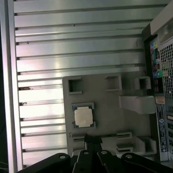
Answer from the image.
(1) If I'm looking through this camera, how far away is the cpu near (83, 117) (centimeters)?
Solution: It's about 34.5 cm away.
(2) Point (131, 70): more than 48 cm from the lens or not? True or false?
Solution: False.
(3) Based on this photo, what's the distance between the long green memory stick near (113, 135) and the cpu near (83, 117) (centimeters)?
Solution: Roughly 8.6 cm.
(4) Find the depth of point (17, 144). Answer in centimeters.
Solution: Around 35.5 cm.
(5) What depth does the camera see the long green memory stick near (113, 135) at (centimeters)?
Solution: Roughly 34.8 cm.
